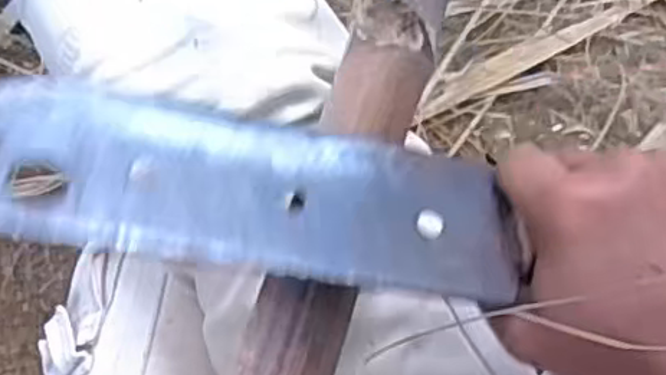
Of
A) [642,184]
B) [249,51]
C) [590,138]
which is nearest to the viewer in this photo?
[642,184]

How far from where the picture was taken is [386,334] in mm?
386

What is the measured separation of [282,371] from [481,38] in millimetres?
488

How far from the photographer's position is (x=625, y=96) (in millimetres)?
732

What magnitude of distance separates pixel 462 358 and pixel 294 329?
0.111 meters

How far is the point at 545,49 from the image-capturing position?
2.411 feet

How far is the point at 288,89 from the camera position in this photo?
0.417m

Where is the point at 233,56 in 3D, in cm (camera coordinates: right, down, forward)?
(-5.0, -6.5, 43.5)

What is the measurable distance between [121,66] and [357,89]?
0.589 ft

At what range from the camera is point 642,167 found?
0.299 metres

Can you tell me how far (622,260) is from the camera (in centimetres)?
29.9

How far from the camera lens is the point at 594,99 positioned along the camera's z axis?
730 millimetres

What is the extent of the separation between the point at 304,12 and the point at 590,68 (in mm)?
352

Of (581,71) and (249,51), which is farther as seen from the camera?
(581,71)

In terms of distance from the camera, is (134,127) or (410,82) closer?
(134,127)

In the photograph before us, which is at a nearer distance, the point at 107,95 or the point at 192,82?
the point at 107,95

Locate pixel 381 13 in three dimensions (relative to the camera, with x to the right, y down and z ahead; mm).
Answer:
(21, -74, 371)

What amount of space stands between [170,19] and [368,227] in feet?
0.715

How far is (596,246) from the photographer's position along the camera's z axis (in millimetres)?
301

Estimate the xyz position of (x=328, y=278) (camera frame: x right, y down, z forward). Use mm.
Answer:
(-1, 31, 298)

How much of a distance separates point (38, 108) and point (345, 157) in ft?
0.370

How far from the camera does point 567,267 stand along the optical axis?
1.002ft

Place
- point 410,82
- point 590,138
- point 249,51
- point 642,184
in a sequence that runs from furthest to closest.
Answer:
point 590,138, point 249,51, point 410,82, point 642,184
